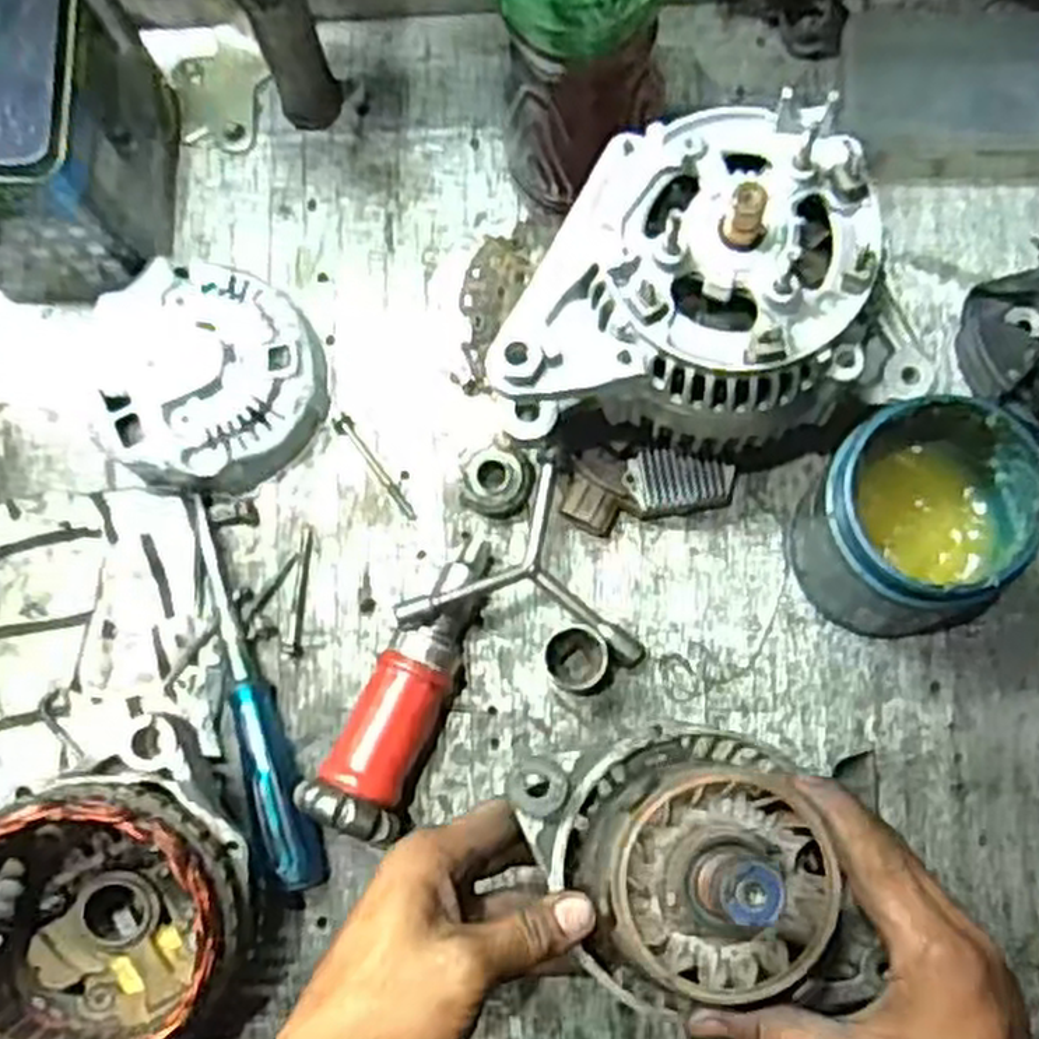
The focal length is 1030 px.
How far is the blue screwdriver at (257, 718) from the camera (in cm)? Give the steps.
Edge pixels: (189, 502), (316, 886)
Actual span parallel to the image plane ≈ 20.0 cm
Span in the image = √((316 - 189)² + (886 - 502)²) = 404 px
Depth = focal length × actual span / span in the image = 1030 × 20.0 / 404 = 51.0 cm
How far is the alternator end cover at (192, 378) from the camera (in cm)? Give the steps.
Edge pixels: (87, 378), (330, 378)
Actual span parallel to the image plane ≈ 12.3 cm
Span in the image = 330 - 87 = 243 px
Depth = focal length × actual span / span in the image = 1030 × 12.3 / 243 = 52.1 cm
